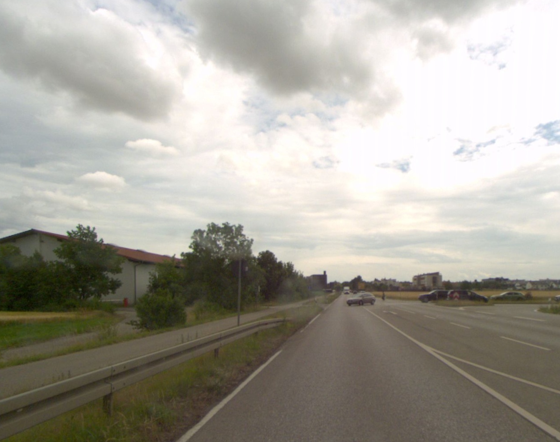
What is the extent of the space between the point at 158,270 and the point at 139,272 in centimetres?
400

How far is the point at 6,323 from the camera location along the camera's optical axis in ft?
90.2

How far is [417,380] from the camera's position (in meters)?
6.72

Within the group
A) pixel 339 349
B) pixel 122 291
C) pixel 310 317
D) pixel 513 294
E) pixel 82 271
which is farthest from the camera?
pixel 122 291

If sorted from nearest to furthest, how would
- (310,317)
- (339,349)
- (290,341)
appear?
1. (339,349)
2. (290,341)
3. (310,317)

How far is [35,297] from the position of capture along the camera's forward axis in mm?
43173

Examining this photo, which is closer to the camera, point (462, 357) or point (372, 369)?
point (372, 369)

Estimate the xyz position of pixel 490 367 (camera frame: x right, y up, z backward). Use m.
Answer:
(4.32, -2.93, -7.40)

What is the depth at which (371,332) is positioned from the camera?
15.5m

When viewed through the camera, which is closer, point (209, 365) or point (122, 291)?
point (209, 365)

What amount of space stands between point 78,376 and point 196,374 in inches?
147

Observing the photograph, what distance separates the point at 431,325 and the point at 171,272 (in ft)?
155

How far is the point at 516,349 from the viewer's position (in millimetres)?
9536

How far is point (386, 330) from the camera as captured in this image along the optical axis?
15998mm

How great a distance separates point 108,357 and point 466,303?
31994 millimetres

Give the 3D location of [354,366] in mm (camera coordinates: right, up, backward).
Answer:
(1685, -3190, -8528)

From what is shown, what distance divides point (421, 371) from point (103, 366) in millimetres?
8213

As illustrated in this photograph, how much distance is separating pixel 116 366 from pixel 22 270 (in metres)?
39.7

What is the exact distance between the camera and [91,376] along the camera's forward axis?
9349mm

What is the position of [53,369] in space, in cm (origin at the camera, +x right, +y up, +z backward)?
(-571, -384, -1091)

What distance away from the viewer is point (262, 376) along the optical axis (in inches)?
317

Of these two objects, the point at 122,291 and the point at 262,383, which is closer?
the point at 262,383

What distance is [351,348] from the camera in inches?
444
